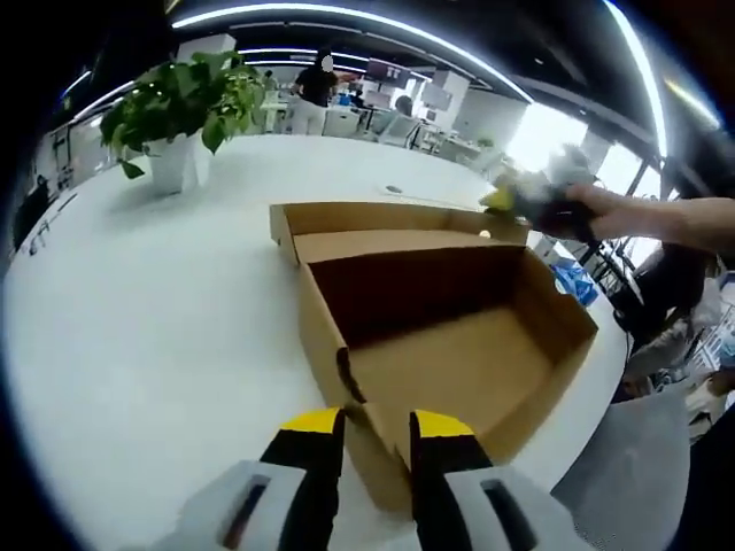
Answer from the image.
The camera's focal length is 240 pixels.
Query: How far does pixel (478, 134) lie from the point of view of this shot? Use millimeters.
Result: 3870 mm
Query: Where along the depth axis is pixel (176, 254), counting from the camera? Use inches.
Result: 8.9 in
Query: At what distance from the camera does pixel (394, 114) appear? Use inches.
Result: 74.7 in
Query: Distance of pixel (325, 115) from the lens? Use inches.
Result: 82.6 in
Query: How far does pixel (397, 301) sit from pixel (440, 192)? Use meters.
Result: 0.508 m
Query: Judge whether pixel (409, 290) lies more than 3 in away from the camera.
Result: yes
